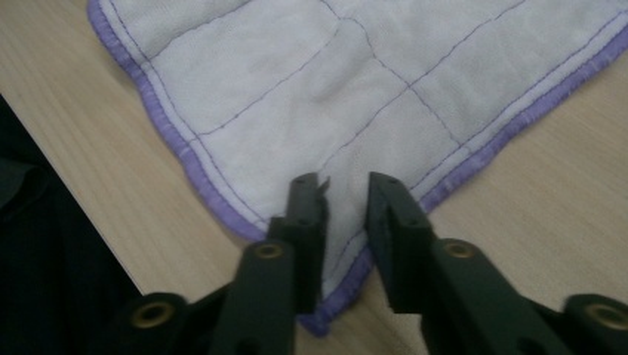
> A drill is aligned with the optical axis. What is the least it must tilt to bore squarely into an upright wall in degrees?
70°
